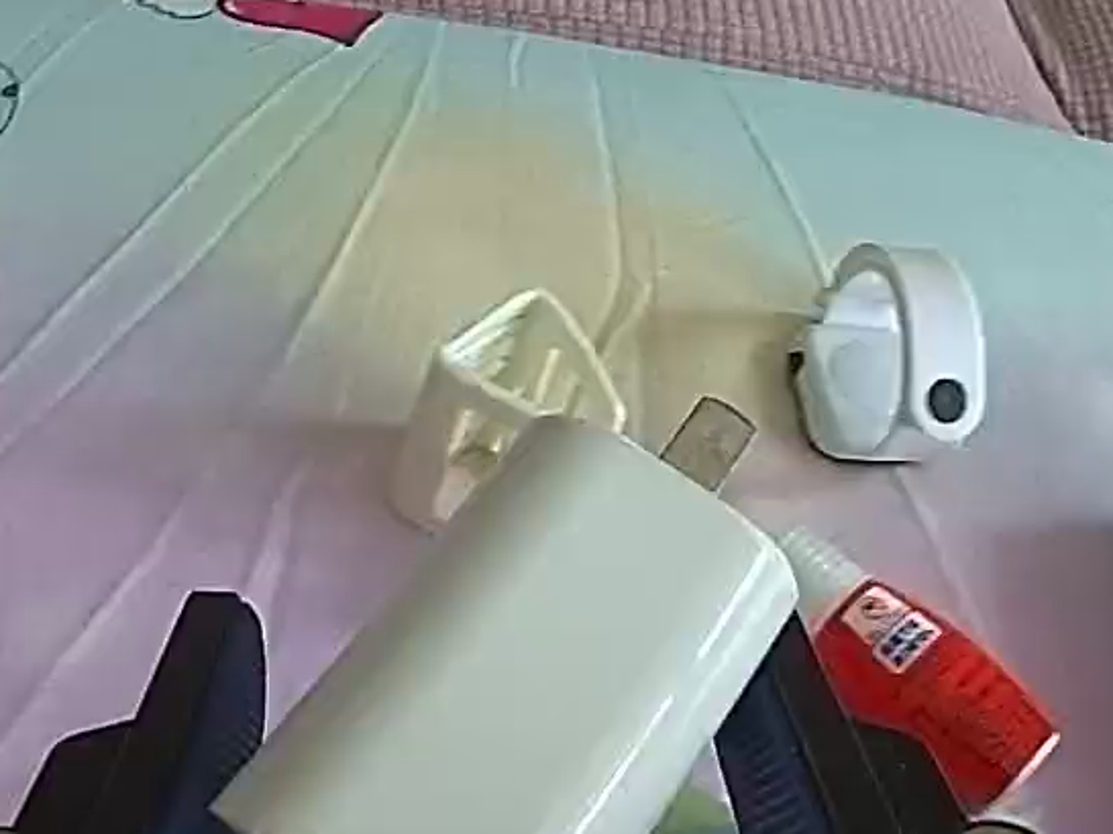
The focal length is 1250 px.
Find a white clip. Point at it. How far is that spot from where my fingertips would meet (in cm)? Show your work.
Where the fingertips would meet: at (473, 632), depth ≈ 13.1 cm
White clip: at (906, 378), depth ≈ 25.9 cm
Ahead = object depth − fingertip depth = 25.9 − 13.1 = 12.8 cm
Right of the fingertips ≈ 9.3 cm
Down from the fingertips ≈ -1.9 cm
Distance = √(ahead² + right² + down²) = √(12.8² + 9.3² + (-1.9)²) = 15.9 cm
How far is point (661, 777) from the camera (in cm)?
8.6
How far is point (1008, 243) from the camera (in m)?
0.35
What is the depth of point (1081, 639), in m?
0.26
